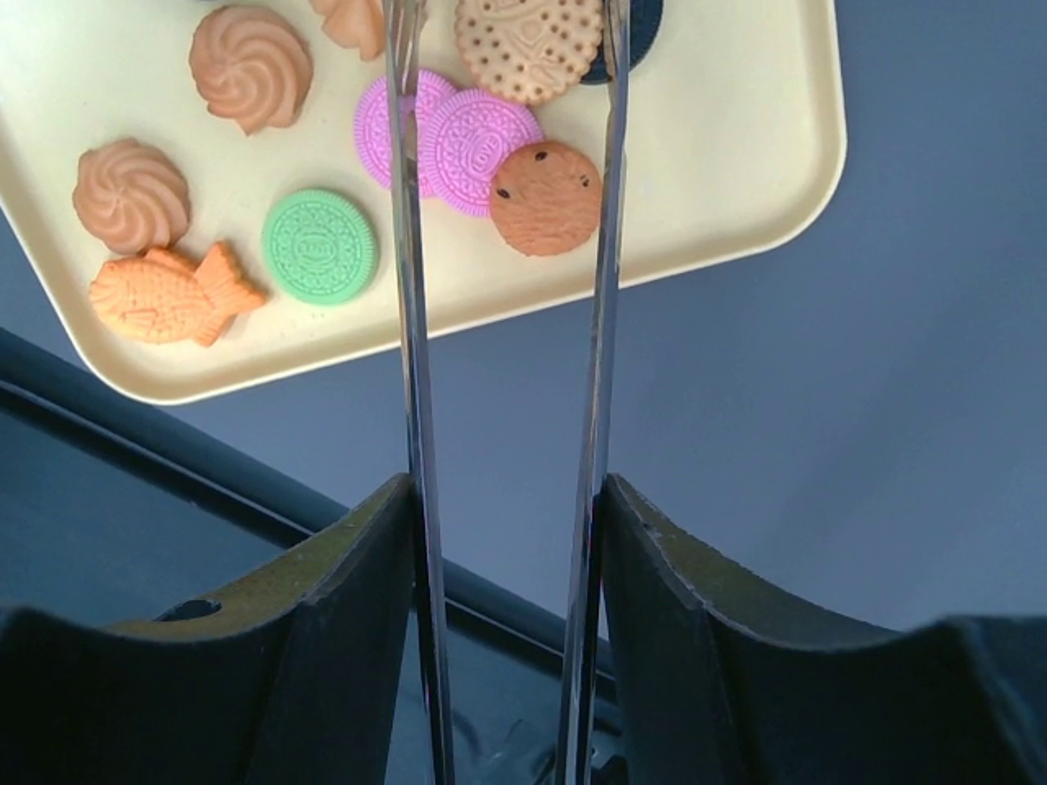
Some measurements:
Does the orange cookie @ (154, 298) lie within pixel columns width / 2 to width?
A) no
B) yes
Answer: A
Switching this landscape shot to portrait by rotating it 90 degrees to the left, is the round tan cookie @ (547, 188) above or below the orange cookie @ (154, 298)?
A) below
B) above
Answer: B
